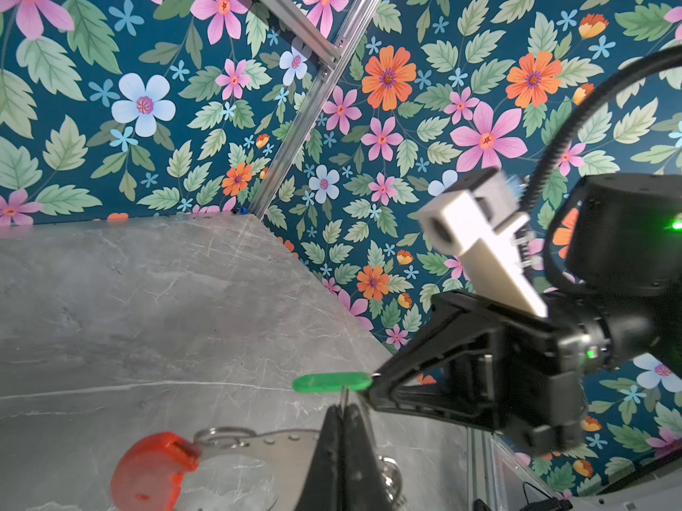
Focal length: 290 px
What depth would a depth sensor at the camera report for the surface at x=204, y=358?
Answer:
38.8 centimetres
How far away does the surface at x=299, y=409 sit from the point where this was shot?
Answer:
41.7 centimetres
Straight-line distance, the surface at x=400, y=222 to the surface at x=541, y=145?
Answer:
30.3 centimetres
